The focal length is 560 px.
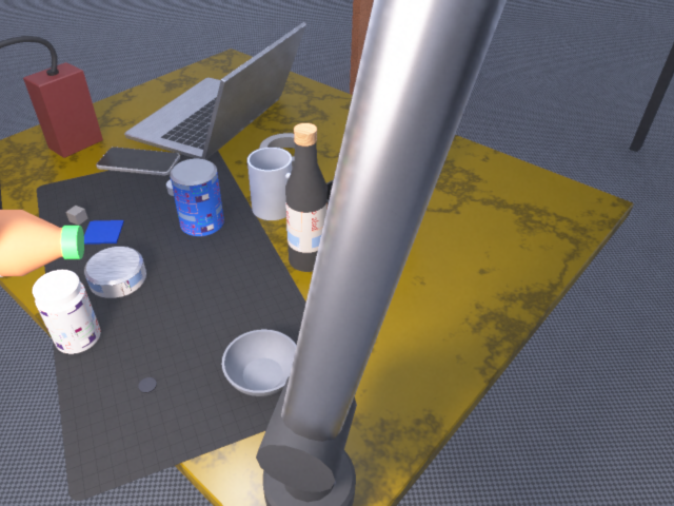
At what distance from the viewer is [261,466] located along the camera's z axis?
519 millimetres

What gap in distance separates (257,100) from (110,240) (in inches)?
17.59

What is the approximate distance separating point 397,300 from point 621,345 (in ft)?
3.871

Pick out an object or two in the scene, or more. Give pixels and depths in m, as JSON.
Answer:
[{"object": "laptop", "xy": [232, 104], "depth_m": 1.055}, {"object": "can", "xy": [197, 197], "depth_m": 0.873}, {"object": "mug", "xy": [269, 181], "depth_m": 0.913}, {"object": "jar", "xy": [66, 311], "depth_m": 0.687}]

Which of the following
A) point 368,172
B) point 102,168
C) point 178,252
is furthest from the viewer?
point 102,168

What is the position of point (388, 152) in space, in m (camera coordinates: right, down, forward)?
(0.025, -0.051, 0.285)

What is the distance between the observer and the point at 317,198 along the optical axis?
2.581ft

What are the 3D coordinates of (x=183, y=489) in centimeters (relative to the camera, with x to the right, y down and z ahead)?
(-36.9, 56.9, 134.1)

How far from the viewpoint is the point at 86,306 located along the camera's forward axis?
715 millimetres

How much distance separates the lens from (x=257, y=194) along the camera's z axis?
3.076ft

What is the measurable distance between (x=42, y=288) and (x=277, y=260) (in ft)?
1.123

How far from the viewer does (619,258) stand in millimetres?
2007

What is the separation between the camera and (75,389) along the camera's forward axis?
0.700m

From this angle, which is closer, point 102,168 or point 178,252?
point 178,252

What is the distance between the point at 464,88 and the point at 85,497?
22.85 inches

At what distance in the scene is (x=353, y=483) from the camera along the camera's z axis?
58.8 cm

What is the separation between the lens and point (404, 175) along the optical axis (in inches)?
11.57

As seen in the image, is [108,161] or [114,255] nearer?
[114,255]
